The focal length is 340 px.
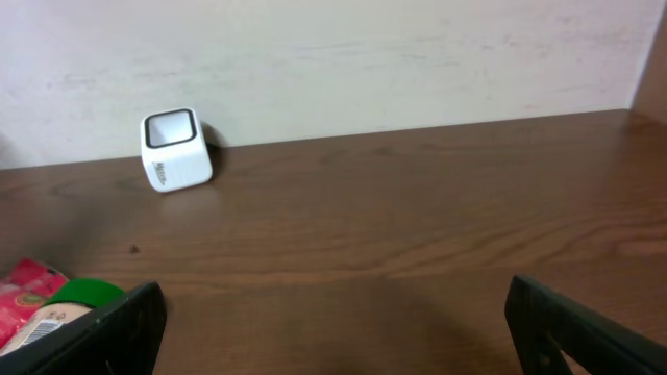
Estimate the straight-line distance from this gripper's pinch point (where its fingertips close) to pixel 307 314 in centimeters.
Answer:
20.4

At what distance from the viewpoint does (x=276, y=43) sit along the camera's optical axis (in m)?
0.523

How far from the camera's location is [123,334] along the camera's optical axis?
7.5 cm

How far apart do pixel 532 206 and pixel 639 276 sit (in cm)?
11.4

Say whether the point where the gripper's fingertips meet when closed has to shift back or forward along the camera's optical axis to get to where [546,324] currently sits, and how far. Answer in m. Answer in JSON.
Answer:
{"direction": "back", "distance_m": 0.017}

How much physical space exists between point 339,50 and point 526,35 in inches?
11.59

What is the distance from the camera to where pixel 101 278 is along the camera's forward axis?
1.142 ft

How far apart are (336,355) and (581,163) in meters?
0.418

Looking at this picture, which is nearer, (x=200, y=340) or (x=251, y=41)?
(x=200, y=340)

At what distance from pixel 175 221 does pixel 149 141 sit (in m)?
0.139

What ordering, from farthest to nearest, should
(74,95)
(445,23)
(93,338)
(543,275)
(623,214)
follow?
(74,95) → (445,23) → (623,214) → (543,275) → (93,338)

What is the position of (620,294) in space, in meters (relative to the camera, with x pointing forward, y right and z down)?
(0.270, 0.234, 0.087)

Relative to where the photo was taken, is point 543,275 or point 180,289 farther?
point 180,289

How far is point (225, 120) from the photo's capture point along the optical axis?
586mm

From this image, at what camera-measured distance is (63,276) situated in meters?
0.333

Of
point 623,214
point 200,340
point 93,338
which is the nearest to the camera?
point 93,338

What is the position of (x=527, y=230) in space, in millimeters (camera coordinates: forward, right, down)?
(345, 203, 46)

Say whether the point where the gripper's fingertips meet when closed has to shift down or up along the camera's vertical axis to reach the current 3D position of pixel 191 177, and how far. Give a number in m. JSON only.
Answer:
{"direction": "up", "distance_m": 0.047}

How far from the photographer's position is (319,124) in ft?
1.948

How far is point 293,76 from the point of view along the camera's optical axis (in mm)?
550

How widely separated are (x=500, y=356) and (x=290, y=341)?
155 mm

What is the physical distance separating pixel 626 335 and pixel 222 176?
0.505 metres

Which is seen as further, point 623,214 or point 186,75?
point 186,75

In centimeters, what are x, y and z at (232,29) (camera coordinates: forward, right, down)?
(51.2, -14.8, -23.8)

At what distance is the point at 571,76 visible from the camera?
1.834 ft

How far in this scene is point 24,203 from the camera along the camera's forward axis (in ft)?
1.658

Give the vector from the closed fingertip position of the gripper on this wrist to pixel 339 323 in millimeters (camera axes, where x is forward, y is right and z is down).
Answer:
(180, 7, 77)
